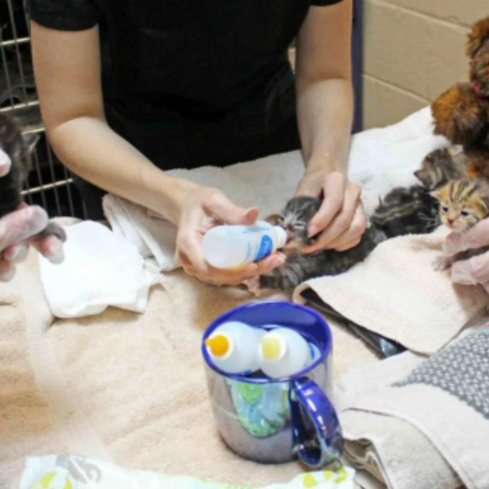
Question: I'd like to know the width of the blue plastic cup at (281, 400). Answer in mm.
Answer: around 116 mm

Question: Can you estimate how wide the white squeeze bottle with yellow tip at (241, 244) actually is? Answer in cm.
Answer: around 4.1 cm

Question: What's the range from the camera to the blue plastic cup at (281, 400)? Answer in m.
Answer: around 1.128 m

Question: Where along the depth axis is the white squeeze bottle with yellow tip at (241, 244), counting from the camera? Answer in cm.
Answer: around 128.1 cm

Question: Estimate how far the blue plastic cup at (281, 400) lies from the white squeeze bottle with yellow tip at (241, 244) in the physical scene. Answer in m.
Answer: around 0.216 m

